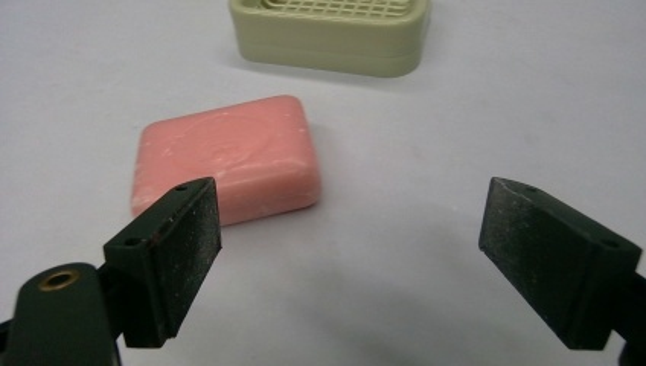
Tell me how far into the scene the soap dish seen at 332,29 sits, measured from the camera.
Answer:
The camera is 18.6 cm from the soap dish seen at 332,29.
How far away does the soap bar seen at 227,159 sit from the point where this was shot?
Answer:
It's 13.4 cm away.
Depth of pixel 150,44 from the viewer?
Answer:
I'd estimate 24.5 cm.
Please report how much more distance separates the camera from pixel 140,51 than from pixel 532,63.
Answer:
By about 4.7 cm.
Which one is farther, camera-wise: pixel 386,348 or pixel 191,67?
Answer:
Pixel 191,67 is further.
